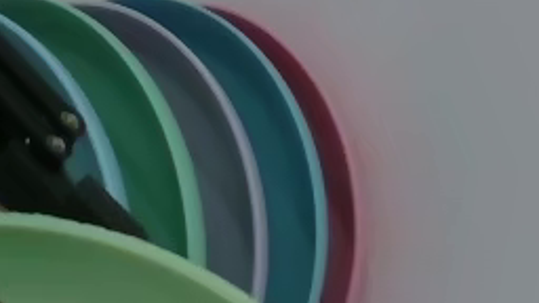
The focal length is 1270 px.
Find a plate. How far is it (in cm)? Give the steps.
Location: (211, 127)
Endpoints: (134, 11), (265, 278)
Size in pixels = √((265 − 134)² + (278 − 11)²) = 297 px
Real size ≈ 10.9 cm
Distance = focal length × real size / size in pixels = 1270 × 10.9 / 297 = 46.6 cm
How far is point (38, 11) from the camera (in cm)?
45.3
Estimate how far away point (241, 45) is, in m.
0.491
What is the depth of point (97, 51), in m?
0.440
